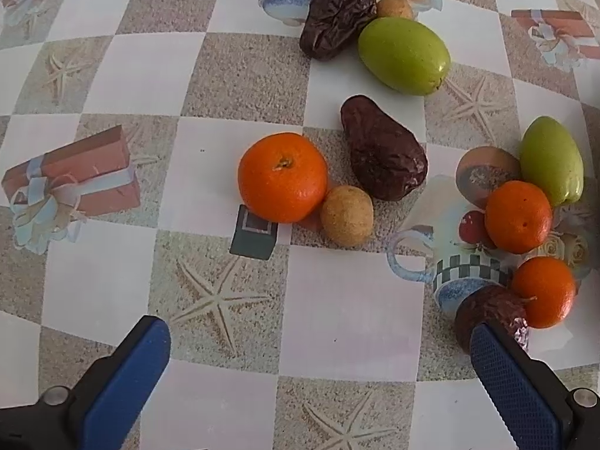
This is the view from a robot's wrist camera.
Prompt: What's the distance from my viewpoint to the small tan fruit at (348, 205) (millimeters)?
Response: Approximately 152 mm.

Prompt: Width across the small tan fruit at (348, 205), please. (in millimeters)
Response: Best guess: 23 mm.

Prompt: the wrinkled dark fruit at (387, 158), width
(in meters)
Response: Probably around 0.030 m.

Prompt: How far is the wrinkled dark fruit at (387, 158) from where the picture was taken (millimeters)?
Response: Estimated at 152 mm.

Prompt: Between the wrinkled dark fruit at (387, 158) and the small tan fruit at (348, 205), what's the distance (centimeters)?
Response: approx 2.7 cm

